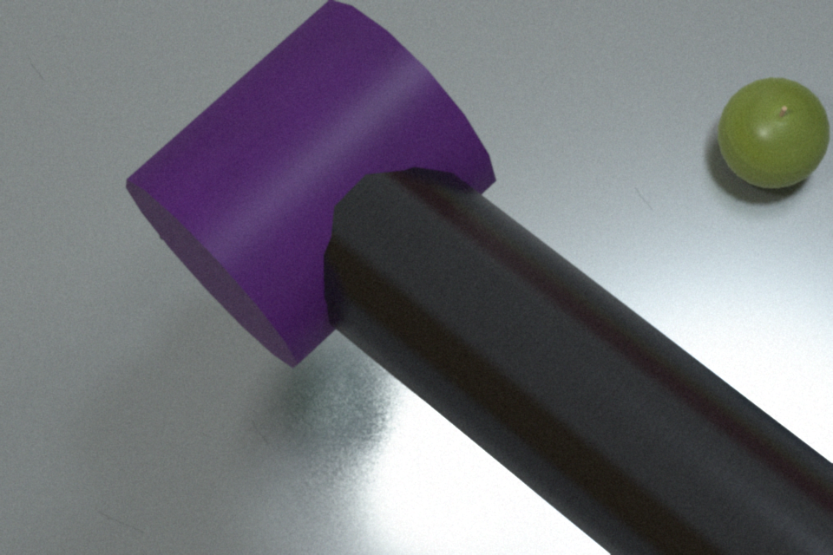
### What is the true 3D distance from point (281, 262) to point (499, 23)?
56.3 centimetres

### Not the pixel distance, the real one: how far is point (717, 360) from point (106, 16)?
39.9 centimetres

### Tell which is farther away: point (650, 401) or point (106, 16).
point (106, 16)

